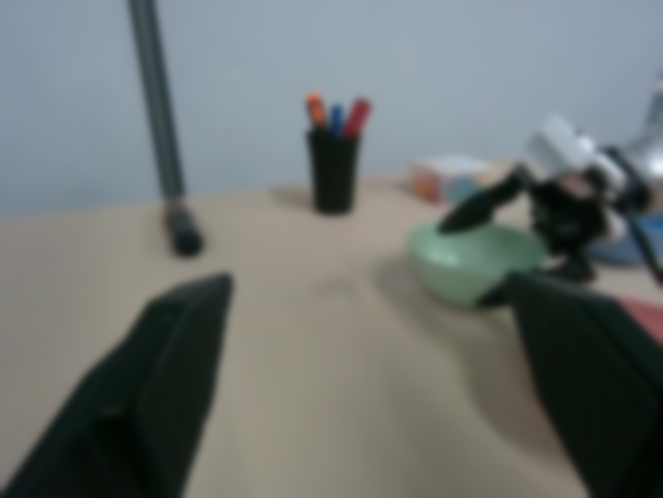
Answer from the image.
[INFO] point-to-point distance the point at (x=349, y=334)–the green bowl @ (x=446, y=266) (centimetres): 10
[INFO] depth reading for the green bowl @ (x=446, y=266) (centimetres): 35
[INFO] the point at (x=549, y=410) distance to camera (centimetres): 8
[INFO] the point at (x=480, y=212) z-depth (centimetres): 36
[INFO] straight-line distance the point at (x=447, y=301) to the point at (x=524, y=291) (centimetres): 30
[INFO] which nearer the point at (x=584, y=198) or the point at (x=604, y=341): point at (x=604, y=341)
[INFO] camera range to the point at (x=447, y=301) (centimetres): 39
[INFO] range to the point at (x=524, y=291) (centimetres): 9
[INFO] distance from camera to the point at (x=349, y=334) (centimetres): 36
